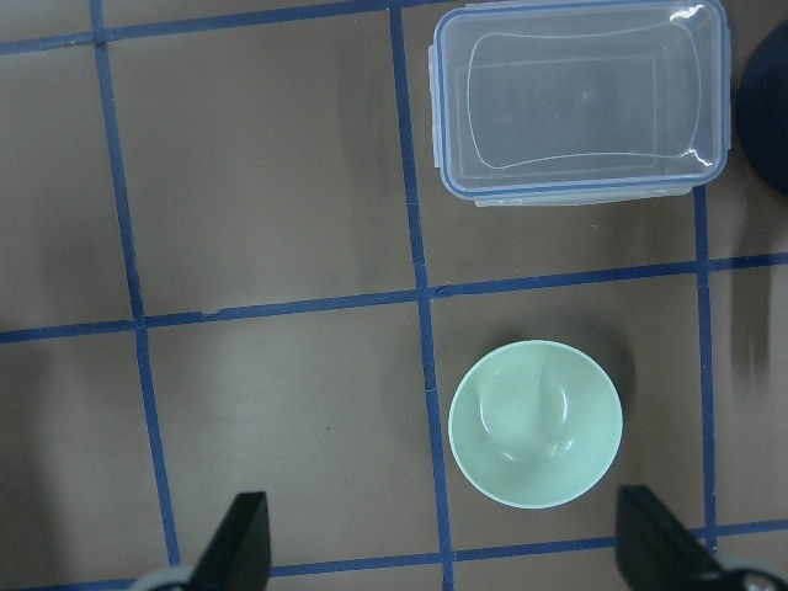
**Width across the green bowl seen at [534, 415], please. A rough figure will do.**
5 inches

